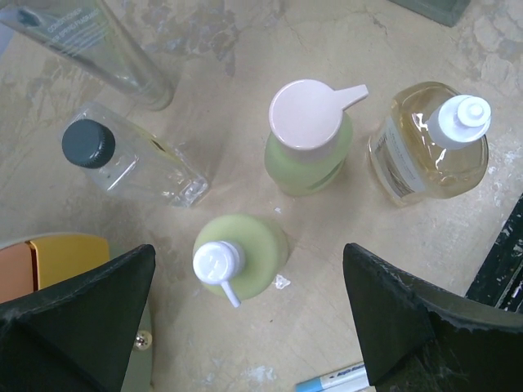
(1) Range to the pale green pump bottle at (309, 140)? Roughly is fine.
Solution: 20 centimetres.
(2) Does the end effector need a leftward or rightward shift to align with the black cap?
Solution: Left.
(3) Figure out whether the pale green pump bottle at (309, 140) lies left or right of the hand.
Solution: Right.
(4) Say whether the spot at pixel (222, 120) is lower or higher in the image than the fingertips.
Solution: Higher.
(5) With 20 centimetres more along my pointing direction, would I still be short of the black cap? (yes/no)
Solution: No.
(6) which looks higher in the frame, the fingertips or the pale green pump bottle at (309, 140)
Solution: The pale green pump bottle at (309, 140).
